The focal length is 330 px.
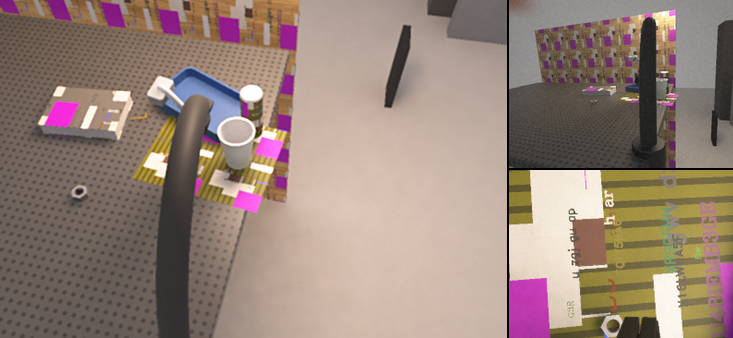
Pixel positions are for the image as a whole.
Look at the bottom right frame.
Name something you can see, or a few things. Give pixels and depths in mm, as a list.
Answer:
- nut [605, 322]: 203 mm

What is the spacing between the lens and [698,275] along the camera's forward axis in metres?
0.21

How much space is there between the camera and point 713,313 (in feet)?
0.70

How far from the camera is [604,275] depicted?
0.692ft

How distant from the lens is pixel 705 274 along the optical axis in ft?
0.70

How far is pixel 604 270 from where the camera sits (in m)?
0.21

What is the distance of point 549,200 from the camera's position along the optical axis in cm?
21.2

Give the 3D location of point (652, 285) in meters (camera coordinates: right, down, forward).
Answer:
(0.020, 0.020, 0.212)

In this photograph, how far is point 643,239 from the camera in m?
0.21

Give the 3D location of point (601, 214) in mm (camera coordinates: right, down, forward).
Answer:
(-12, -25, 213)

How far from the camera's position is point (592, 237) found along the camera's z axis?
0.21 meters
